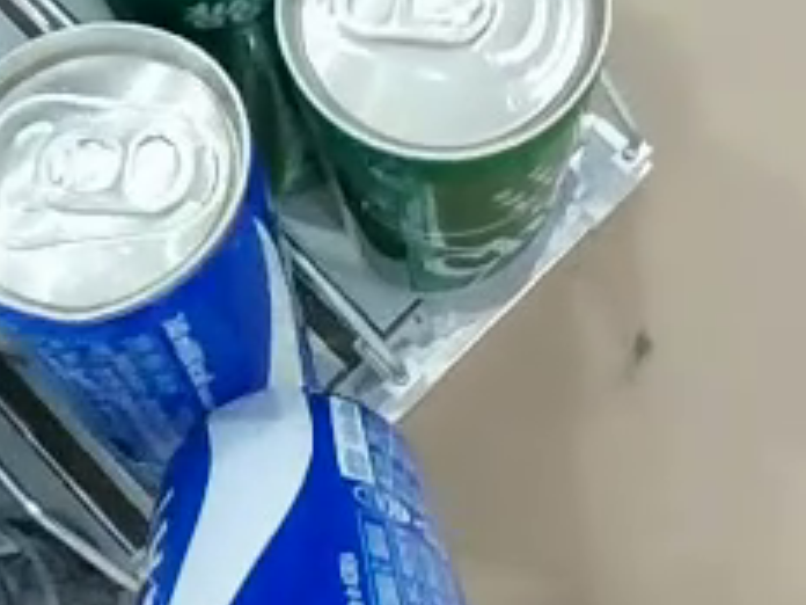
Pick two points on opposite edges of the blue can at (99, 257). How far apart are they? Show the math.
Actual size ≈ 4.5 cm
Endpoints: (0, 329), (251, 149)
Size in pixels = √((251 − 0)² + (329 − 149)²) = 309 px
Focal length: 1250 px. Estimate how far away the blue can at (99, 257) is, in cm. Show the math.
Depth = focal length × actual size / size in pixels = 1250 × 4.5 / 309 = 18.2 cm
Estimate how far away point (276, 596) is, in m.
0.139
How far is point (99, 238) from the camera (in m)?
0.176
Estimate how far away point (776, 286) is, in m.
0.318
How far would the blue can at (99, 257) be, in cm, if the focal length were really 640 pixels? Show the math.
Depth = focal length × actual size / size in pixels = 640 × 4.5 / 309 = 9.3 cm
